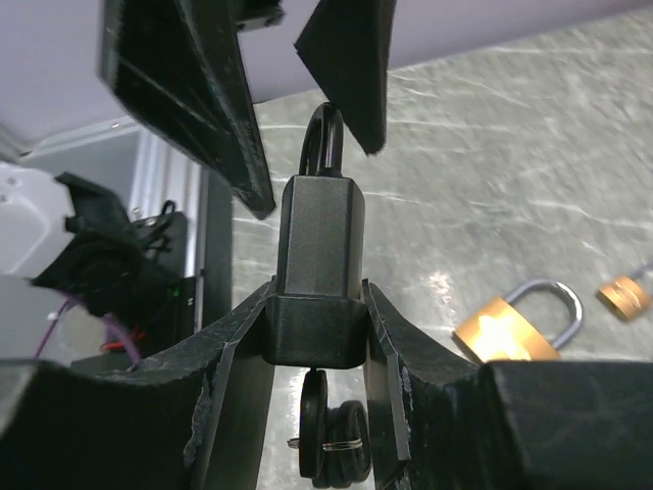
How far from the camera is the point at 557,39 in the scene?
0.478m

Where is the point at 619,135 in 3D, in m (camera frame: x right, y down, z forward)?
(0.288, -0.108, 0.400)

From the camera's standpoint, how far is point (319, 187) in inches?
5.22

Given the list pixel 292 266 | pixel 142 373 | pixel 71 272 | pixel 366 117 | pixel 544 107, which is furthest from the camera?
pixel 544 107

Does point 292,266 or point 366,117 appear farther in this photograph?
point 366,117

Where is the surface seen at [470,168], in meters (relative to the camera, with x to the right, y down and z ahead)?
(0.143, -0.077, 0.417)

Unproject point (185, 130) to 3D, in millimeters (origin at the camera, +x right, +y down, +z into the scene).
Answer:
(-61, -46, 163)

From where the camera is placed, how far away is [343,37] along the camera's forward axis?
196 mm

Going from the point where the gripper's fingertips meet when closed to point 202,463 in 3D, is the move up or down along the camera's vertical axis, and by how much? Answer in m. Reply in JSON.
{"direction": "down", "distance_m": 0.020}

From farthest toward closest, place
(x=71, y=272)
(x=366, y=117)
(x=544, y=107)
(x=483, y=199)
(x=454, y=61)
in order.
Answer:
(x=454, y=61)
(x=544, y=107)
(x=483, y=199)
(x=71, y=272)
(x=366, y=117)

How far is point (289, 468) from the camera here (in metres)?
0.320

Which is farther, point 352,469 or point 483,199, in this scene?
point 483,199

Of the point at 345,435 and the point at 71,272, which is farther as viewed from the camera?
the point at 71,272

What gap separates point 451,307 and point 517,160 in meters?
0.174

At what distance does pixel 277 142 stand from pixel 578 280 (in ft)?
1.152

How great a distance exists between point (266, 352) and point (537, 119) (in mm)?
427

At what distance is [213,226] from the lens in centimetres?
45.7

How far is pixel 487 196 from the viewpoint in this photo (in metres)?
0.398

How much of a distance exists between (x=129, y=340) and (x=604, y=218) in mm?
460

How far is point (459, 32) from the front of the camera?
50.2 centimetres

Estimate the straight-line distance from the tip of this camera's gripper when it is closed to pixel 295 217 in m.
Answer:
0.036

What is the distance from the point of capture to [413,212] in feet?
1.332

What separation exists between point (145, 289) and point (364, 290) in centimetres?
29.8

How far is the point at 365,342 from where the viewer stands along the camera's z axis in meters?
0.117

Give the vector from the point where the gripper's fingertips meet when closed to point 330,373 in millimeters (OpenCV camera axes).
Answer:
(2, 95, 200)

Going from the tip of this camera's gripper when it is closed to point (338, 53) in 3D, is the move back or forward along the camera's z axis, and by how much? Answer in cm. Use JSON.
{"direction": "forward", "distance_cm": 5.3}

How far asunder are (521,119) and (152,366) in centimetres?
45.9
